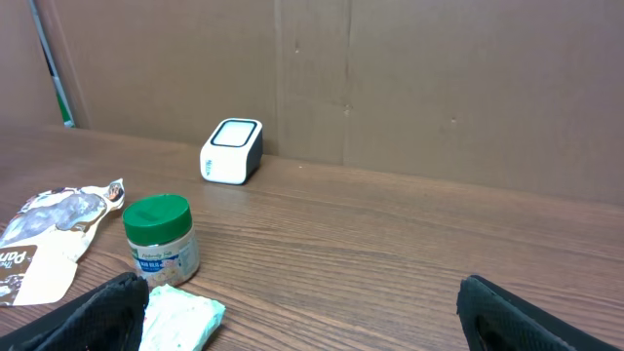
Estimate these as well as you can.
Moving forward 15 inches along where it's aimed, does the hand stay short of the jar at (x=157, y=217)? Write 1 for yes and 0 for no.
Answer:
0
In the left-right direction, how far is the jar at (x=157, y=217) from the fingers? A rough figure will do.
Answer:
6 inches to the left
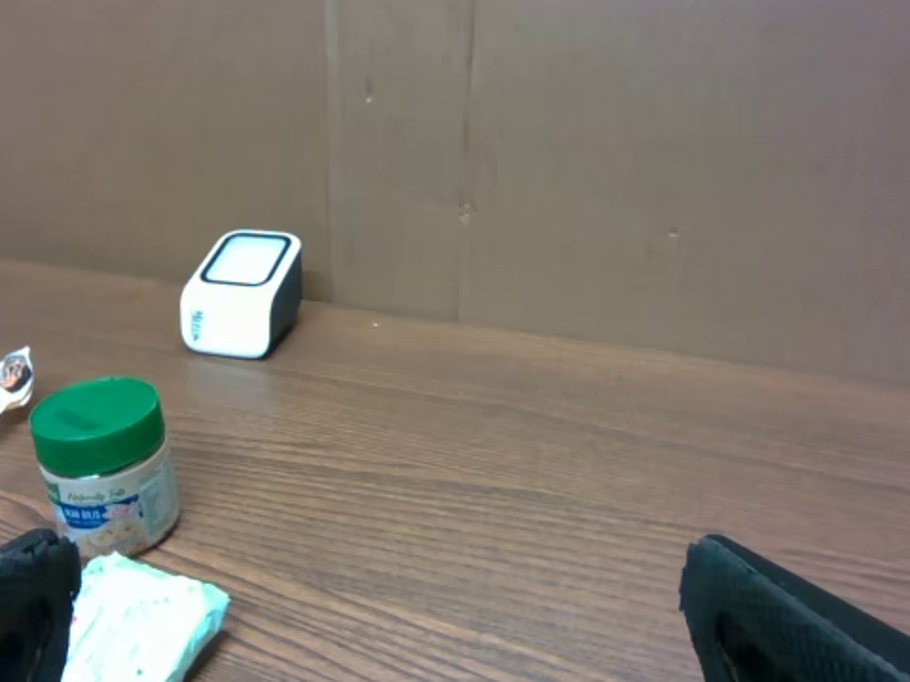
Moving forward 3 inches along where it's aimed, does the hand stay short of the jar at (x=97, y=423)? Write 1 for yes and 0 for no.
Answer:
1
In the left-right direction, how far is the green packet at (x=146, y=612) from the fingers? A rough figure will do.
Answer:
4 inches to the left
